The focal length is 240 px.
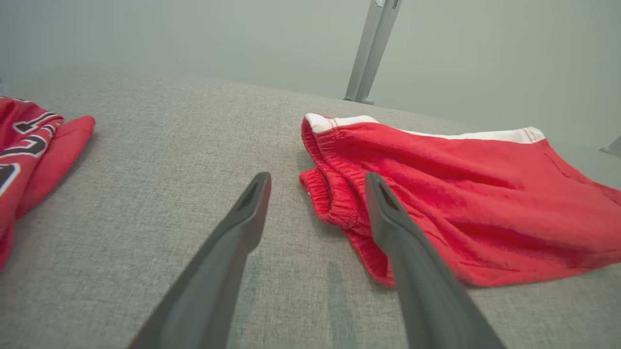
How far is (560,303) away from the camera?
146 mm

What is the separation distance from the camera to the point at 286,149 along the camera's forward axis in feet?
0.72

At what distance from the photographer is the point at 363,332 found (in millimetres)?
120

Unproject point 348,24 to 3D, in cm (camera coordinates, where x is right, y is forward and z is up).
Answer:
(8.8, 56.0, 33.5)

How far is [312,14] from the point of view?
1.783ft

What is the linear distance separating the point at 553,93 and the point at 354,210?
913 mm

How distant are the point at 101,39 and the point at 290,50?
47.2 cm

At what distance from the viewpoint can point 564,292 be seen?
15.2 centimetres

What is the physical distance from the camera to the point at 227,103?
27.5cm

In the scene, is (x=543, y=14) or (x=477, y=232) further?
(x=543, y=14)

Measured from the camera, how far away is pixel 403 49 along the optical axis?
60.6 cm

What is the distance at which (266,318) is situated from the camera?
0.386ft

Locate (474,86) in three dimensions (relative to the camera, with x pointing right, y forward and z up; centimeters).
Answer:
(46.6, 66.6, 22.5)

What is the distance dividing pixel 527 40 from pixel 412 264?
0.83m

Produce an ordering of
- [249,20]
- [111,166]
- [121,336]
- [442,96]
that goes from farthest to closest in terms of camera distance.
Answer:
[442,96]
[249,20]
[111,166]
[121,336]

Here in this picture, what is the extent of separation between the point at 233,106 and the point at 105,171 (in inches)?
5.50

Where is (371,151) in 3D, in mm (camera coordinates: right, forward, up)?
(44, 172, 10)

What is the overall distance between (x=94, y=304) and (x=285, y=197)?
119 millimetres

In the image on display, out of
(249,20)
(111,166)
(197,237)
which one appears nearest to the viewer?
(197,237)

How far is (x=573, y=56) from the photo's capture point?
2.022ft

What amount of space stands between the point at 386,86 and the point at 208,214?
639 millimetres

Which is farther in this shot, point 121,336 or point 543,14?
point 543,14

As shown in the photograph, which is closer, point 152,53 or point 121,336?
point 121,336
